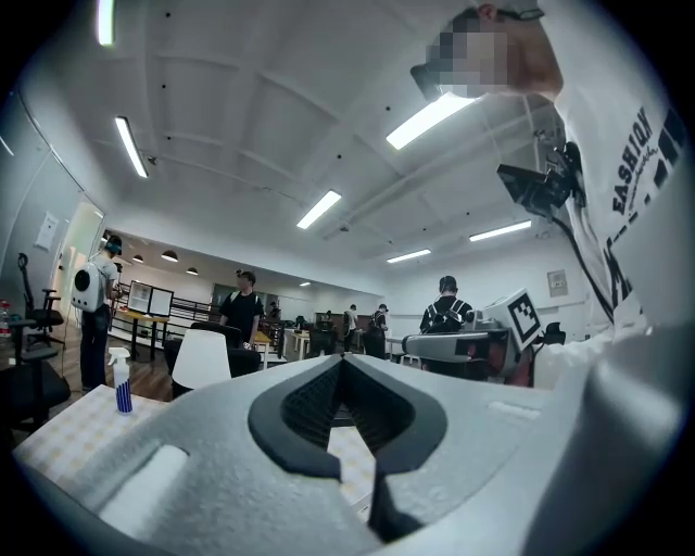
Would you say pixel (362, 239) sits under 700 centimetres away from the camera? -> yep
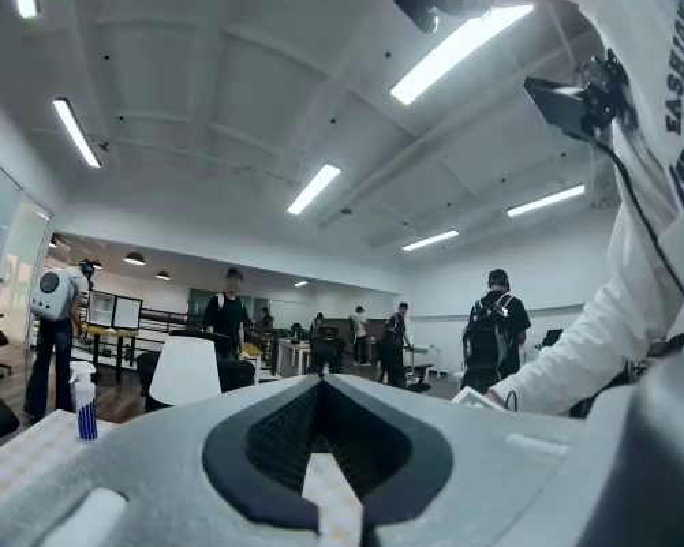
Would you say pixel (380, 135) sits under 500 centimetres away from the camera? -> yep
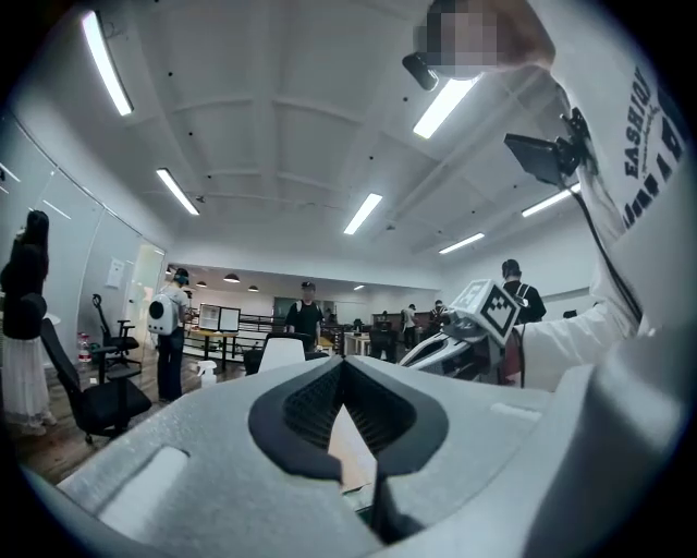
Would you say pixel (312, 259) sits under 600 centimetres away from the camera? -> yep
